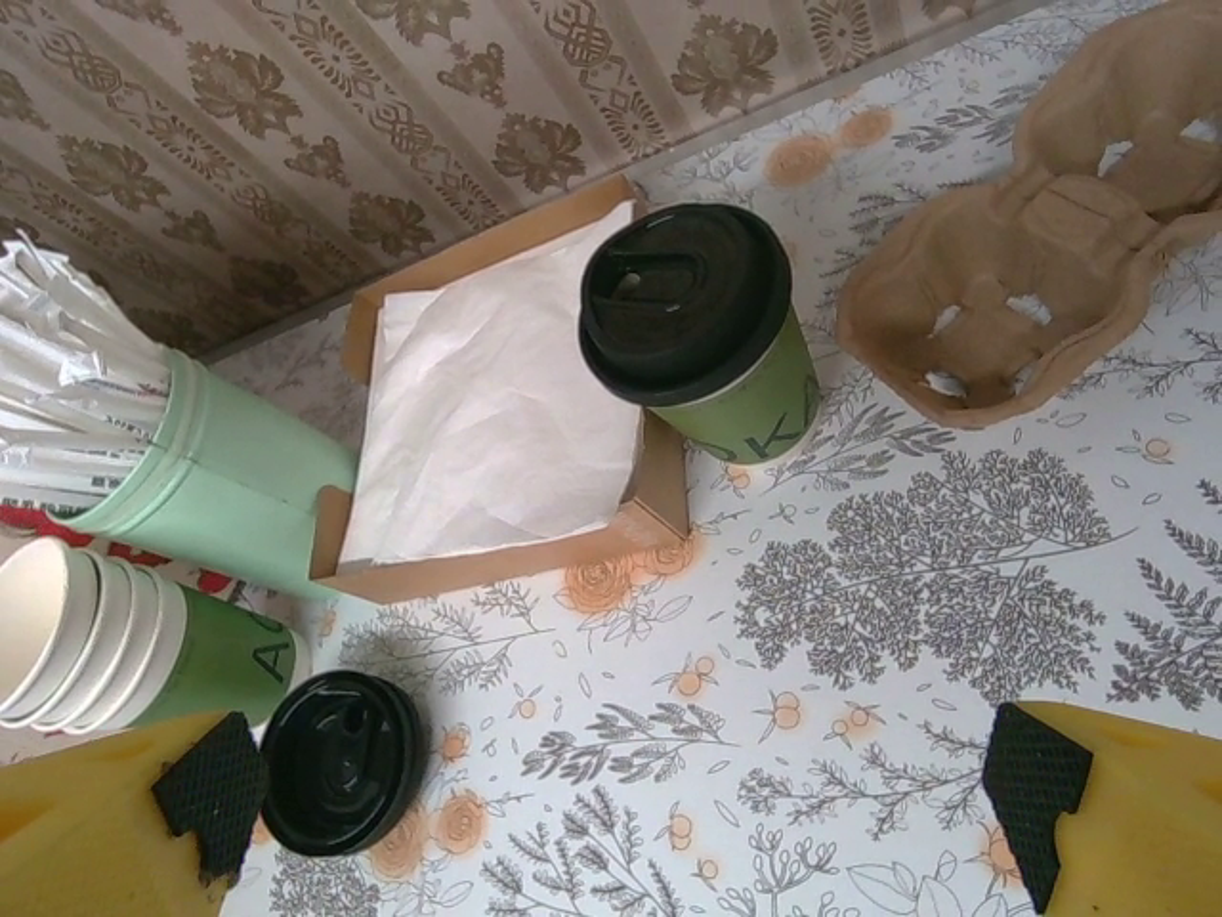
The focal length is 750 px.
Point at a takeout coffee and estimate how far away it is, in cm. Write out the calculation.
Pixel: (709, 354)
Edge pixels: (587, 364), (797, 315)
Size in pixels = √((797 - 587)² + (364 - 315)²) = 216 px
Actual size ≈ 8.4 cm
Distance = focal length × actual size / size in pixels = 750 × 8.4 / 216 = 29.2 cm
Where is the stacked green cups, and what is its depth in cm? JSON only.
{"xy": [115, 640], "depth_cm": 35.4}
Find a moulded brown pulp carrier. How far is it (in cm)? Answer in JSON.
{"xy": [1032, 251], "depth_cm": 31.5}
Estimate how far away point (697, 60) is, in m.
0.47
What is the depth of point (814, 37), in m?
0.46
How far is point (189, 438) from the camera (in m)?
0.37
